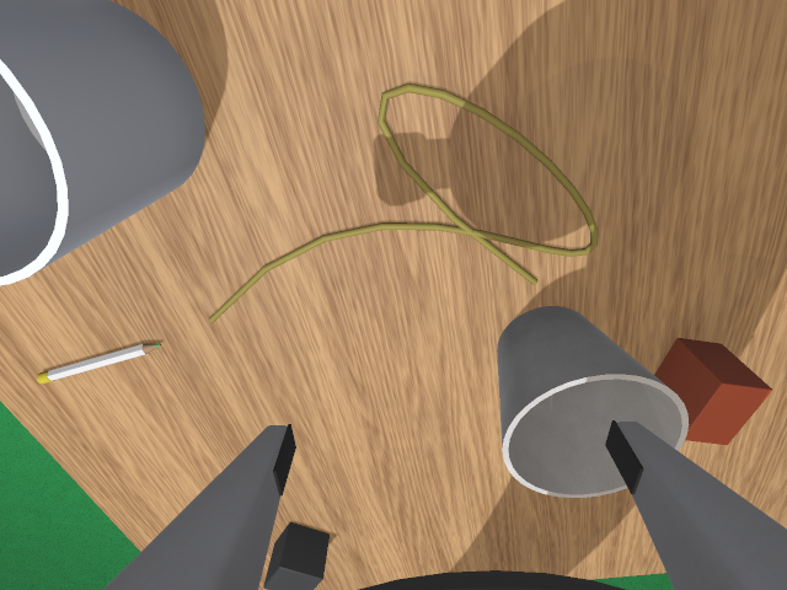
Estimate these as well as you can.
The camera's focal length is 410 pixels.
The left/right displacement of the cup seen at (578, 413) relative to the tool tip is 97 millimeters right.
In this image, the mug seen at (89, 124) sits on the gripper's left.
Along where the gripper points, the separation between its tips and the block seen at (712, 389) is 99 millimeters.
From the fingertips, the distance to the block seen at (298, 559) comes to 312 millimeters.
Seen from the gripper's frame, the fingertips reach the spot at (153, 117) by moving 112 millimeters left, 76 millimeters up and 86 millimeters forward.
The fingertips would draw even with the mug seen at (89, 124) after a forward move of 49 millimeters.
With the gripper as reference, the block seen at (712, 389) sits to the right.
